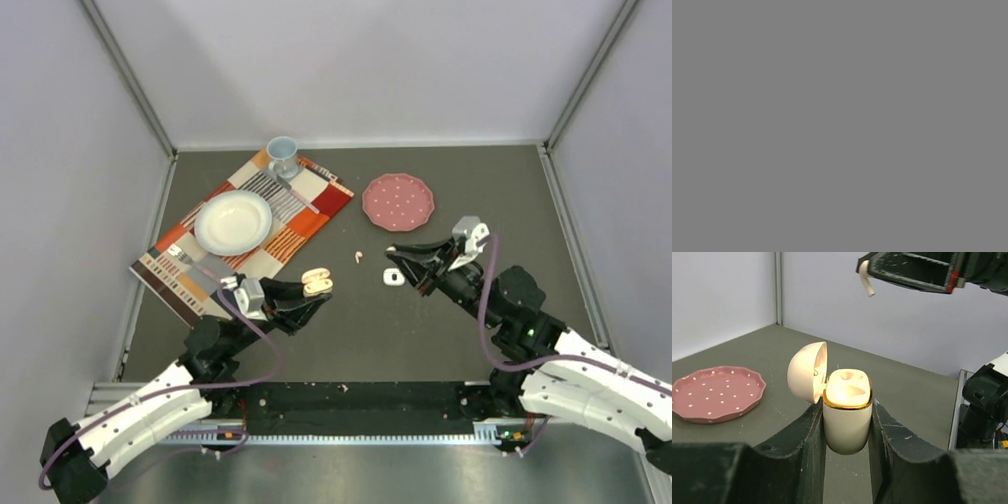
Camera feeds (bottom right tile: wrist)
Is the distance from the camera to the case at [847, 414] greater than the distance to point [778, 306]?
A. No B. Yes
A
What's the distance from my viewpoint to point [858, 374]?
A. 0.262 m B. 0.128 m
B
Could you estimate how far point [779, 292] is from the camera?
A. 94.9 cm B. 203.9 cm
A
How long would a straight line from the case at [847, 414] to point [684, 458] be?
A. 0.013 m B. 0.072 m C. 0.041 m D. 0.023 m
B
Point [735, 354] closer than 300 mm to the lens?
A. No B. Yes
A
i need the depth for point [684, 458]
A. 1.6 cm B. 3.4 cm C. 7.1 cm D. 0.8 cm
B
